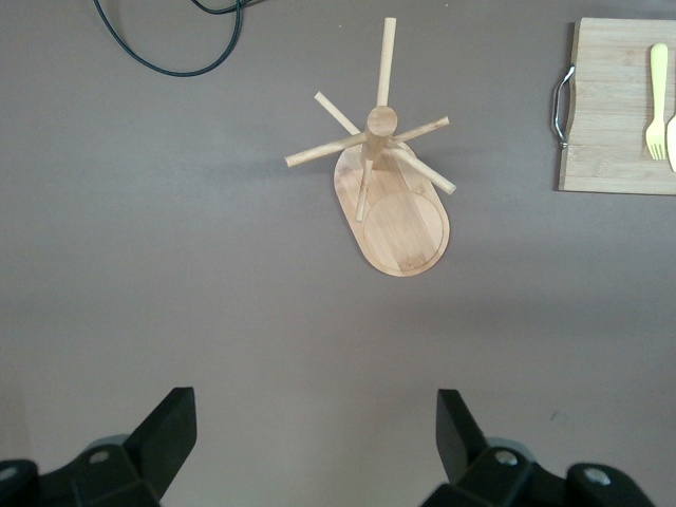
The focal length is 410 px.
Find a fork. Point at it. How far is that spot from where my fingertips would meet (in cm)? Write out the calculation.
Where the fingertips would meet: pixel (315, 412), depth ≈ 16.4 cm
Fork: pixel (658, 53), depth ≈ 56.4 cm
Forward = object depth - fingertip depth = 56.4 - 16.4 = 40.0 cm
Right of the fingertips ≈ 45.0 cm
Down from the fingertips ≈ -34.6 cm
Total distance = sqrt(forward^2 + right^2 + down^2) = sqrt(40.0^2 + 45.0^2 + (-34.6)^2) = 69.4 cm
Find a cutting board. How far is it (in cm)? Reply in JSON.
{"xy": [606, 157], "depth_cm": 58.9}
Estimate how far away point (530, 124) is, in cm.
60.0
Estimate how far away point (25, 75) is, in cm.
60.3
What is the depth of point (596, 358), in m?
0.64
